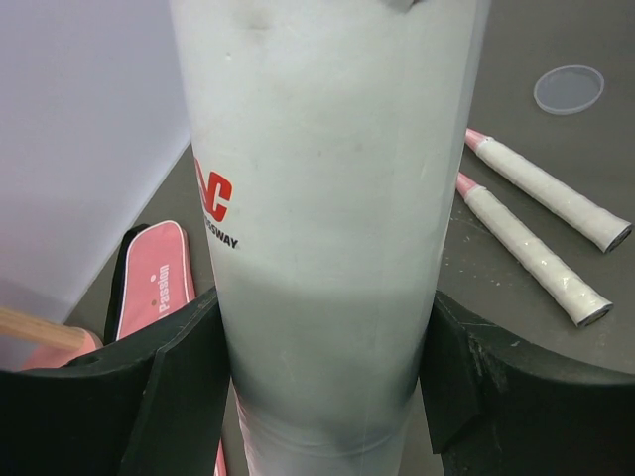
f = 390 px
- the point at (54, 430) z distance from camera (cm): 5.3
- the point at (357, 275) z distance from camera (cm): 8.0
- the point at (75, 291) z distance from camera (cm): 64.5
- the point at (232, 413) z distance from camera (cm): 42.1
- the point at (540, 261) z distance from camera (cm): 34.1
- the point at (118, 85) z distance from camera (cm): 61.8
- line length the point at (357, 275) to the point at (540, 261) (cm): 32.1
